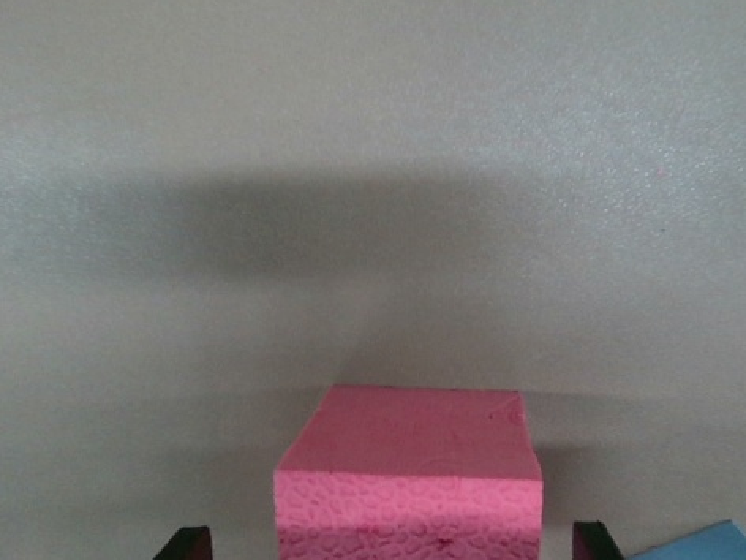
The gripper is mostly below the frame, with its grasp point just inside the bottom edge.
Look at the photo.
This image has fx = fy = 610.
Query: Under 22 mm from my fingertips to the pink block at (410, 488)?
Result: No.
